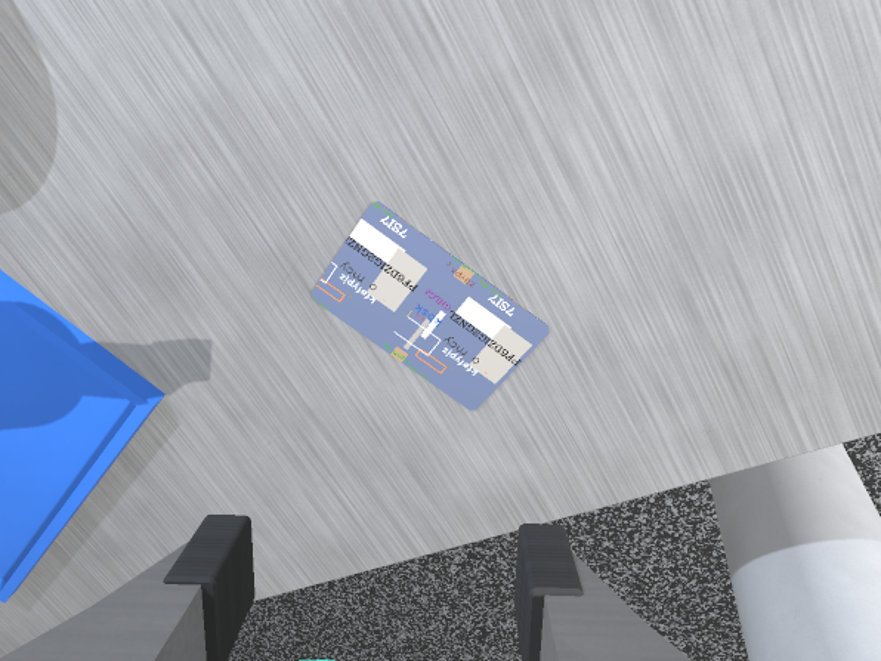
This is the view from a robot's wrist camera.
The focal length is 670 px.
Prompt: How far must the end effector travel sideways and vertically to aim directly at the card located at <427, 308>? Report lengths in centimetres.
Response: right by 0.2 and up by 1.0

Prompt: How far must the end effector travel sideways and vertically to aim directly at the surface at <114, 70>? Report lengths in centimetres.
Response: left by 11.6 and up by 10.2

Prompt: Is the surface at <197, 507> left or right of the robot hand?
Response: left

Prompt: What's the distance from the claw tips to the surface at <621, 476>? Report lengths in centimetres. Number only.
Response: 18.9

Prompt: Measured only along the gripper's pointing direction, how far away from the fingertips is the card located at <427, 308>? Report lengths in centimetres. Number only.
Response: 15.3

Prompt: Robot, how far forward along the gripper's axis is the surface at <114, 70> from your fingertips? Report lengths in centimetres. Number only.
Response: 15.6

